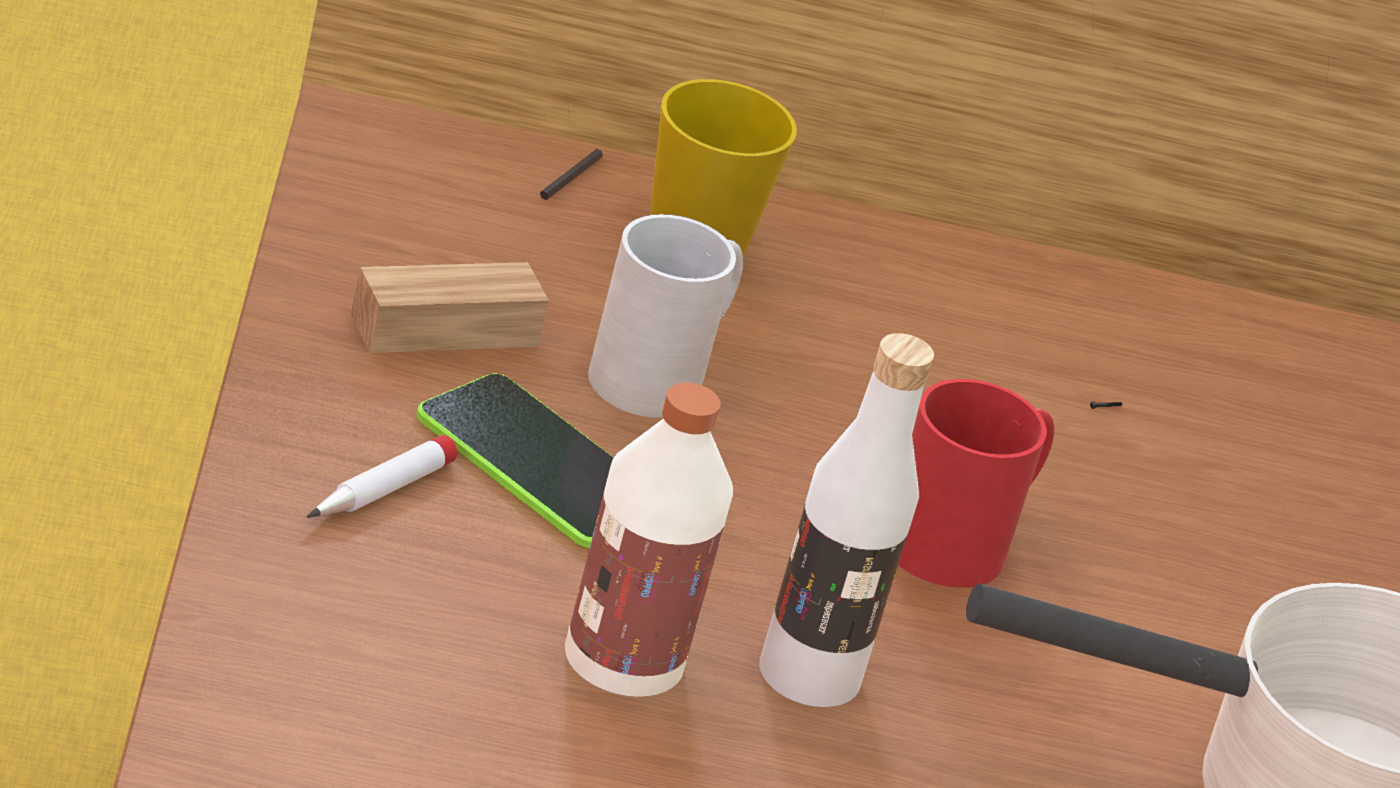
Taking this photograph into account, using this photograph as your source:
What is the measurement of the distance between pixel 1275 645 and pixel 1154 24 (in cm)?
73.4

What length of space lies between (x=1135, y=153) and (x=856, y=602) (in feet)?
2.778

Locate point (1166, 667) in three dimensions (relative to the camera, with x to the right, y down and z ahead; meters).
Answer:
(0.260, 0.152, 2.472)

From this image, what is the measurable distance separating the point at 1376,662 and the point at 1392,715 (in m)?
0.037

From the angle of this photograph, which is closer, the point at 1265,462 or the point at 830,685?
the point at 830,685

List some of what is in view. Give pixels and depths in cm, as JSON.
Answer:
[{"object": "phone", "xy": [525, 450], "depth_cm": 265.3}, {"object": "cup", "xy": [719, 155], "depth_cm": 278.7}]

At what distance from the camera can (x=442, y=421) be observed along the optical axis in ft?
8.721

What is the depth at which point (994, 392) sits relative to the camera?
8.714ft

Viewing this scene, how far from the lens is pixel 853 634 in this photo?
2500 mm

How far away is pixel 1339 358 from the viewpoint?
295.2 centimetres

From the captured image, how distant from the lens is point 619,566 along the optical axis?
96.58 inches

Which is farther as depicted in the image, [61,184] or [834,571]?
[61,184]

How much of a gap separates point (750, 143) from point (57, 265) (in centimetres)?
134.8

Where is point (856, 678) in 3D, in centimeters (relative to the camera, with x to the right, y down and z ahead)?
(8.9, 16.2, 252.9)

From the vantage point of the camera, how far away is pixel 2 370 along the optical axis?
391.5cm

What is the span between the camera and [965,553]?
103.73 inches

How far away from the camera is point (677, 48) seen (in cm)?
322.0

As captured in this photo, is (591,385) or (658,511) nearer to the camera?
(658,511)
